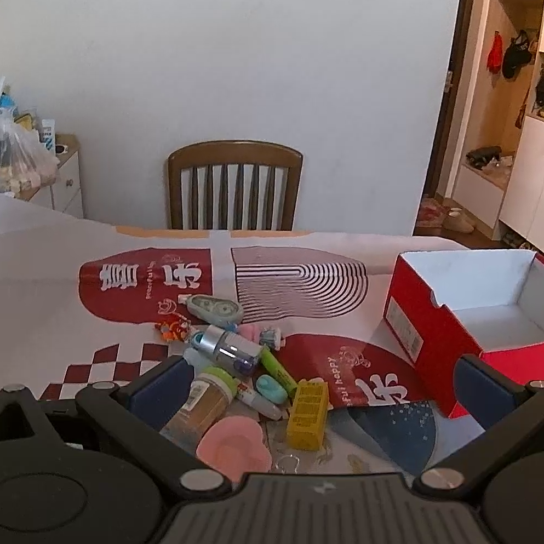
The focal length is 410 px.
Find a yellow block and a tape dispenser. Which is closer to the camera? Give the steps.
Yellow block: at (307, 405), depth ≈ 38.9 cm
Tape dispenser: at (212, 307), depth ≈ 53.2 cm
Comparison: 38.9 < 53.2
Closer: yellow block
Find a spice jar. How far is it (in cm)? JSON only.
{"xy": [204, 398], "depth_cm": 36.5}
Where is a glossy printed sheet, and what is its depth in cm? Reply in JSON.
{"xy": [26, 279], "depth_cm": 51.7}
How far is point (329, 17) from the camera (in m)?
1.160
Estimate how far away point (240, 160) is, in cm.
128.9
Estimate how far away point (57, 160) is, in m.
0.890
